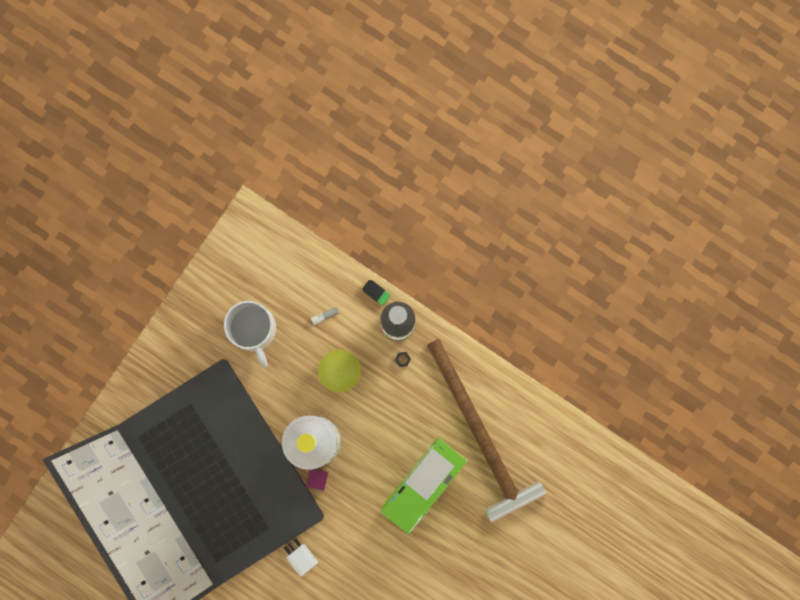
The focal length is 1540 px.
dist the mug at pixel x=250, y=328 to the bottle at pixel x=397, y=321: 35 cm
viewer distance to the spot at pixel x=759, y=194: 351 cm
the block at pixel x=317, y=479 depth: 271 cm
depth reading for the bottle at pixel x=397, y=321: 254 cm
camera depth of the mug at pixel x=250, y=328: 277 cm
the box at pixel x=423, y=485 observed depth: 254 cm
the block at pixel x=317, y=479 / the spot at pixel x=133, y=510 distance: 32 cm
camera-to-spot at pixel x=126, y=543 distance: 260 cm
